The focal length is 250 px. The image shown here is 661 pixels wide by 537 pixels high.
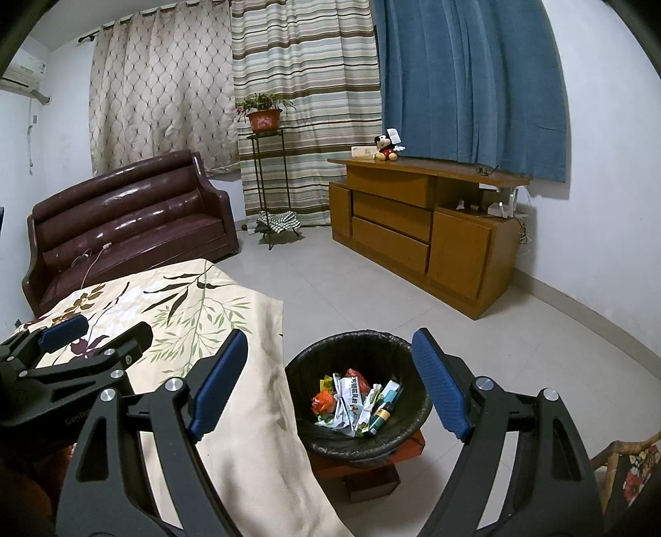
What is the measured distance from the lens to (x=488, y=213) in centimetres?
102.1

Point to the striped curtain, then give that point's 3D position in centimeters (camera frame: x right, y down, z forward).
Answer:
[306, 103], at (-21.2, -144.1, 191.7)

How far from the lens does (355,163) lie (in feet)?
4.736

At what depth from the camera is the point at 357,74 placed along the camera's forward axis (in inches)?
67.92

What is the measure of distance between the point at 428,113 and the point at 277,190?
143.7 cm

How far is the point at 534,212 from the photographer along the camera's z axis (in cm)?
110.9

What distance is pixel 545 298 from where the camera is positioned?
1.134 meters

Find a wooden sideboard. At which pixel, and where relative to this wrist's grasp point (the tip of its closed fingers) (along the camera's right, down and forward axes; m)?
(422, 231), offset (0.477, -0.219, 1.136)

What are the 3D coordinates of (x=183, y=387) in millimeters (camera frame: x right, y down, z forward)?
(-51, 42, 71)

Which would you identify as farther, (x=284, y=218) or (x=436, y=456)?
(x=284, y=218)

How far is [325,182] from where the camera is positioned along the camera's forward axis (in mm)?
2241

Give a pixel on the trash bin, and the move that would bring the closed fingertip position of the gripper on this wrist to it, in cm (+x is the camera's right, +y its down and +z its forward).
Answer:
(306, 426), offset (-3.8, 20.8, 20.7)

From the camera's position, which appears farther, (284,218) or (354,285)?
(284,218)

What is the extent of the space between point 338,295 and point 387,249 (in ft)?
1.394

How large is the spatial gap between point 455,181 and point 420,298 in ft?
2.142

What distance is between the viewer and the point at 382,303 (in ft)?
4.363

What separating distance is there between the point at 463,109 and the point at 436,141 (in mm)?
322

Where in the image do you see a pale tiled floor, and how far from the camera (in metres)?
(364, 289), 1.458 metres

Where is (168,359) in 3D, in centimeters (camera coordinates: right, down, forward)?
(-21.7, 12.4, 27.5)

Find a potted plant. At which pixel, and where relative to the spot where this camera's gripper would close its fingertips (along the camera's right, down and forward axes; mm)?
(263, 114), offset (-513, -1210, 1532)

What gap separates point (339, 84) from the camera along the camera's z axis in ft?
5.811

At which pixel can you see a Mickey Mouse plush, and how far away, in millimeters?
(387, 148), 1494 millimeters

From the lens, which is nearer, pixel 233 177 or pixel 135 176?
pixel 135 176
